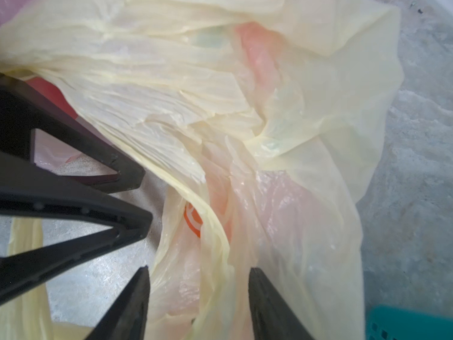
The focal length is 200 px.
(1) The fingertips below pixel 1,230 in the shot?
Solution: yes
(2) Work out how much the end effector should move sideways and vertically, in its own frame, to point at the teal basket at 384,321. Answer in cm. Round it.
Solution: 17cm to the right; 12cm down
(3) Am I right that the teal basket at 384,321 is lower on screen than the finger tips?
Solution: yes
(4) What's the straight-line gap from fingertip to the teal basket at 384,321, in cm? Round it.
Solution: roughly 21cm
